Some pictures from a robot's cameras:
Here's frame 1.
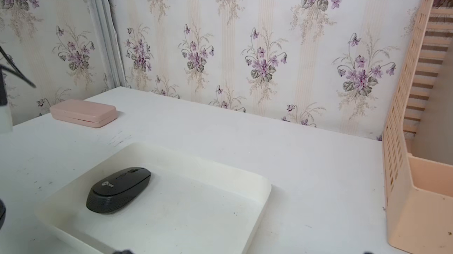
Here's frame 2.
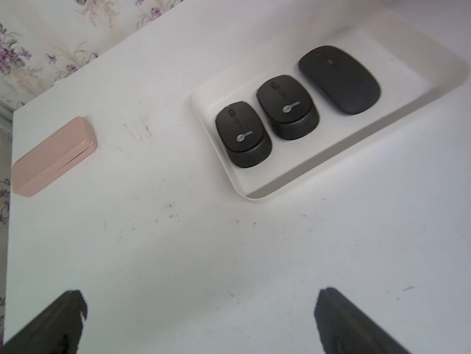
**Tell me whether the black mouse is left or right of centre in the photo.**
right

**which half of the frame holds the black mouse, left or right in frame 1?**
left

